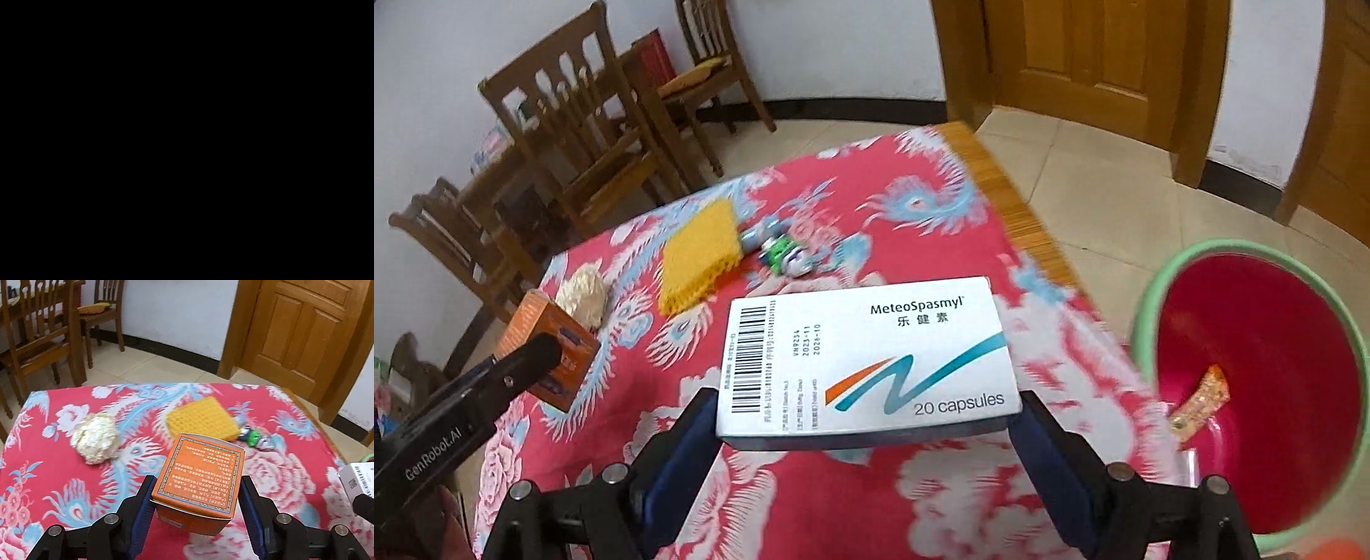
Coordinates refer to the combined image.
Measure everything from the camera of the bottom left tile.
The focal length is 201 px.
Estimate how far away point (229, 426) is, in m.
0.261
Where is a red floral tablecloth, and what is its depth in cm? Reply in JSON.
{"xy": [74, 499], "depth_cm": 18.0}
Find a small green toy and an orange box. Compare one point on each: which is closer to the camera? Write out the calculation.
Small green toy: pixel (253, 437), depth ≈ 27.6 cm
Orange box: pixel (201, 479), depth ≈ 10.5 cm
Compare the depths: 10.5 < 27.6
Closer: orange box
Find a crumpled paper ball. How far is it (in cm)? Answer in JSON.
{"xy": [95, 439], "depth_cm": 19.2}
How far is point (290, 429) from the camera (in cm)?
32.8
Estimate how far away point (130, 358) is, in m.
1.578
